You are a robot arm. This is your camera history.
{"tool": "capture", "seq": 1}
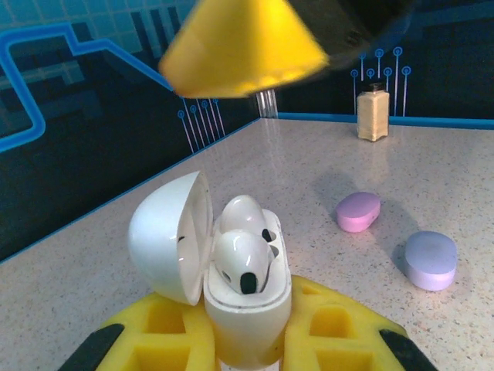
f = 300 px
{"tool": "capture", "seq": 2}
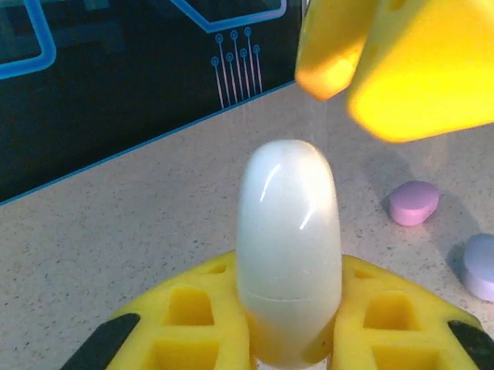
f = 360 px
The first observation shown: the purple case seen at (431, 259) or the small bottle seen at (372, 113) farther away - The small bottle
